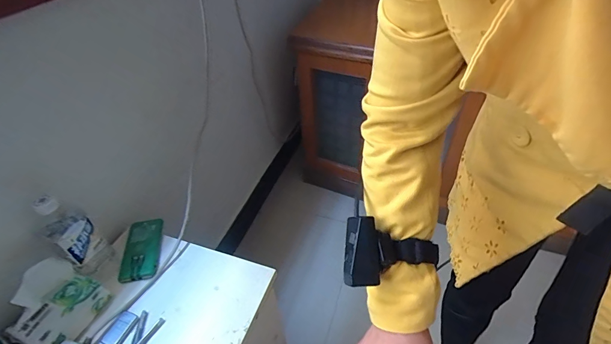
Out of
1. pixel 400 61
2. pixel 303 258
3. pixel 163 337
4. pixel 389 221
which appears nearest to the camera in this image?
pixel 400 61

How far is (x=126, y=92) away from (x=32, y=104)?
0.916 feet

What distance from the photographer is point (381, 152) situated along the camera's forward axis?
1.173 feet

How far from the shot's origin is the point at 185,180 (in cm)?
94.3

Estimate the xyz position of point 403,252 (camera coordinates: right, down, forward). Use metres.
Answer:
(0.103, 0.084, 0.355)

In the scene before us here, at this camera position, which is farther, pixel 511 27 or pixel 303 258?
pixel 303 258

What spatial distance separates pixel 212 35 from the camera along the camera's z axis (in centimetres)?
78.3

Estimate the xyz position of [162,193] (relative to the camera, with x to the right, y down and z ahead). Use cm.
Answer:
(-36.7, 5.6, 86.4)

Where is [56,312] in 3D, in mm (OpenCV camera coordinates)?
(-387, 219, 526)

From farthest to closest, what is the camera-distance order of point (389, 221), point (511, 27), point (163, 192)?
1. point (163, 192)
2. point (389, 221)
3. point (511, 27)

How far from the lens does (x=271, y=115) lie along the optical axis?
126.6 centimetres

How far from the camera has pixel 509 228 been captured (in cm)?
50.4

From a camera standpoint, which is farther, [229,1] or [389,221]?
[229,1]

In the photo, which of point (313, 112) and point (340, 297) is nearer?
point (340, 297)

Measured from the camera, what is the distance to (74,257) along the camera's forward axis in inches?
21.93

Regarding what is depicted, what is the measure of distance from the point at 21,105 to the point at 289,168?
46.28 inches

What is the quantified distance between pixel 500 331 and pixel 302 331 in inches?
21.78

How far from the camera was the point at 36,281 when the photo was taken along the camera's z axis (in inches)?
20.54

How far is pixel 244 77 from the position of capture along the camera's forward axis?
0.991 metres

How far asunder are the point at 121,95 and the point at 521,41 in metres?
0.631

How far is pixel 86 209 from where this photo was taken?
2.118 ft

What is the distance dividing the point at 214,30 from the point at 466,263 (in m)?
0.724

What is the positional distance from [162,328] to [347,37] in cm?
125.4
